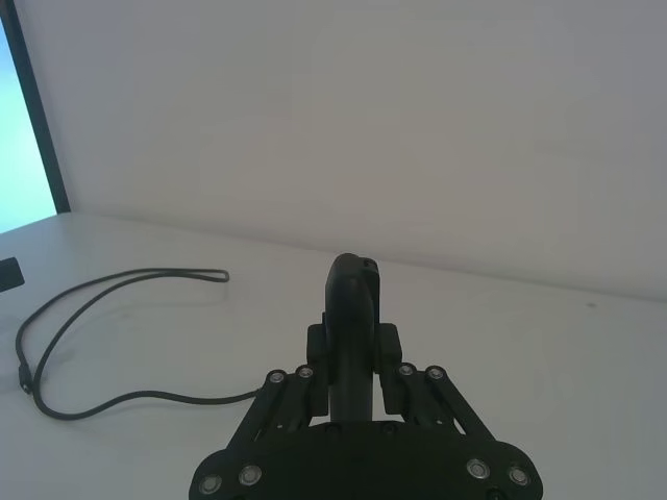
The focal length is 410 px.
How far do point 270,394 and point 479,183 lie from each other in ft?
1.509

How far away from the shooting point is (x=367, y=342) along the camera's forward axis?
153mm

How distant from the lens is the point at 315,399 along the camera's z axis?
145 millimetres

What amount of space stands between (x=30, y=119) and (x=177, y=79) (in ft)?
1.069

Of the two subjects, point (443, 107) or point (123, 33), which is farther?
point (123, 33)

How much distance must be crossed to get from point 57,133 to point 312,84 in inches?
19.75

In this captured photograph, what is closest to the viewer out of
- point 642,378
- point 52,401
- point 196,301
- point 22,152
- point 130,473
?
point 130,473

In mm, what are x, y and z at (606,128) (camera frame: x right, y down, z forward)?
(304, -135, 455)

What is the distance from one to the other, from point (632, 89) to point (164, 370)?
0.556 m

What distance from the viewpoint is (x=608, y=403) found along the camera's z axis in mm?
349

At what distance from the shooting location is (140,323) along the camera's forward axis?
447mm

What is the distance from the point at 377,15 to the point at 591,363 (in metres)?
0.446

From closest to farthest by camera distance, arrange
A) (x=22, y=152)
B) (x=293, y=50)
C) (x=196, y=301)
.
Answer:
1. (x=196, y=301)
2. (x=293, y=50)
3. (x=22, y=152)

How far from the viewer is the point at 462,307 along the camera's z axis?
485 millimetres

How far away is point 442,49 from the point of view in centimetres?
47.7

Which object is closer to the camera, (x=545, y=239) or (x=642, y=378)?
(x=642, y=378)

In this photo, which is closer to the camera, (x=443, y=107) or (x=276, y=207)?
(x=443, y=107)

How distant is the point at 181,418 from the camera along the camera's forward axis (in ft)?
1.085

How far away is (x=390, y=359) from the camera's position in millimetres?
154

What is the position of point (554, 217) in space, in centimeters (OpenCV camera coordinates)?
(27.6, -4.0, 51.0)

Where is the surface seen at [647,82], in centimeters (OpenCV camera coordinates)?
(32.9, -17.5, 42.7)

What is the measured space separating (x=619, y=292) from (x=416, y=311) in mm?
275

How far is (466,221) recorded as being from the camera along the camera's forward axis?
0.548 metres
